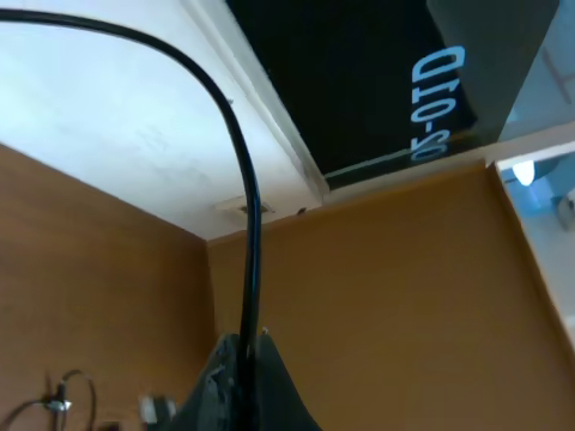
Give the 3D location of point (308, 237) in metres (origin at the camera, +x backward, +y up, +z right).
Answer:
(-1.072, -0.060, 0.054)

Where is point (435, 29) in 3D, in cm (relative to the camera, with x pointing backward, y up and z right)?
(-61.4, 28.6, 22.5)

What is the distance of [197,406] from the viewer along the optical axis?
0.200 ft

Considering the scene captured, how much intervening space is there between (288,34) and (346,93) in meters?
0.192

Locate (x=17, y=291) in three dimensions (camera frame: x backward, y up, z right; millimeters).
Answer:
(-511, -107, -379)

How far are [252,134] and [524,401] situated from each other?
0.760 m

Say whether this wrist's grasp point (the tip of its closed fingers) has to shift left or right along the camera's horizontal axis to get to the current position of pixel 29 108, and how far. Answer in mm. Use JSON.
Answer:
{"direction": "left", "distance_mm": 340}

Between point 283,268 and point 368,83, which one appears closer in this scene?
point 368,83

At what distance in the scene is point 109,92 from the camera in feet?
1.653

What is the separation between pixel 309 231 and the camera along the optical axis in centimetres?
107.7

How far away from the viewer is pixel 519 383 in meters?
0.833

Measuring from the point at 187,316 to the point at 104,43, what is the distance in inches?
26.77

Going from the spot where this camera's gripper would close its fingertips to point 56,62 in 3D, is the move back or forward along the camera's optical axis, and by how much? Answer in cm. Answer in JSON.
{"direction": "forward", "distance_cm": 34.4}

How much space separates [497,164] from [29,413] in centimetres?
107.5

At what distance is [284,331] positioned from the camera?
1.004 meters

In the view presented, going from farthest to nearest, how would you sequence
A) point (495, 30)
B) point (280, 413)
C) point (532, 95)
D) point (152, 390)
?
point (532, 95) → point (152, 390) → point (495, 30) → point (280, 413)

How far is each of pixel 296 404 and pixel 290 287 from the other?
38.87 inches

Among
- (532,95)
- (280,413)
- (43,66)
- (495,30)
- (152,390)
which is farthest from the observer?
(532,95)

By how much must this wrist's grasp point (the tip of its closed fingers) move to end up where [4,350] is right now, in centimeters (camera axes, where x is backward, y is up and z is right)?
(-37.6, -14.2, -35.9)

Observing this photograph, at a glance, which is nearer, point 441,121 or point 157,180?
point 157,180

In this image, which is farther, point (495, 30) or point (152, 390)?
point (152, 390)

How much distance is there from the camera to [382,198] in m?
1.056

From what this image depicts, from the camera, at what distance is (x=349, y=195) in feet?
3.534

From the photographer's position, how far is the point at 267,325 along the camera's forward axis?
1.022m

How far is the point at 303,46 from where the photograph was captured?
0.578 meters

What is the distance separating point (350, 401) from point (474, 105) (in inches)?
27.83

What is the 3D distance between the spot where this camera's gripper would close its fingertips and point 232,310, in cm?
101.7
